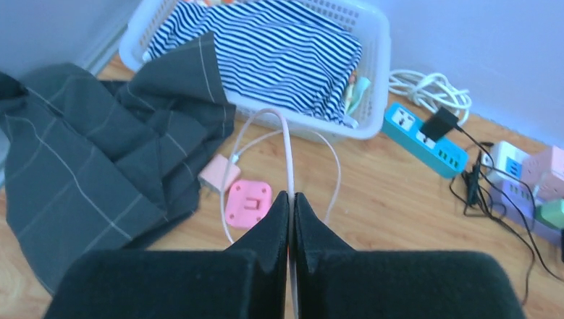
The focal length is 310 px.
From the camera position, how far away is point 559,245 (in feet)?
1.599

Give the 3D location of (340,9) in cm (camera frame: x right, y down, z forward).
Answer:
(9.8, -25.0, 51.5)

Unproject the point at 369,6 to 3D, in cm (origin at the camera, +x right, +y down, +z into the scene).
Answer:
(14.4, -25.3, 50.5)

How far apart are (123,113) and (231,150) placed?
0.149 m

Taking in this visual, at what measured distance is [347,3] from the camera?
505mm

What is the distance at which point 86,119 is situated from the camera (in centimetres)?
39.8

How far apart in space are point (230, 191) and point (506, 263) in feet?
1.459

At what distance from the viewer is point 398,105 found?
531 mm

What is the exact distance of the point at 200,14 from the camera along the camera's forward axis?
1.599 ft

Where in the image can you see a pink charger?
[219, 173]

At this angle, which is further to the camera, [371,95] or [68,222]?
[371,95]

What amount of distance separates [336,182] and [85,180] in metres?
0.325

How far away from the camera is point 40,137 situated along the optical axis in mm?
382

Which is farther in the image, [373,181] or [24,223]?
[373,181]

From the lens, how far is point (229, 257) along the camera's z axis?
0.035 metres

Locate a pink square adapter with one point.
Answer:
(248, 205)

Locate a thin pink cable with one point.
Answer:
[286,137]

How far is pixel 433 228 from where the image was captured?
0.478 meters

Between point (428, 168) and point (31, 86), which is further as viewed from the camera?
point (428, 168)

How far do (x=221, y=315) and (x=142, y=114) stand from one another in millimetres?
416
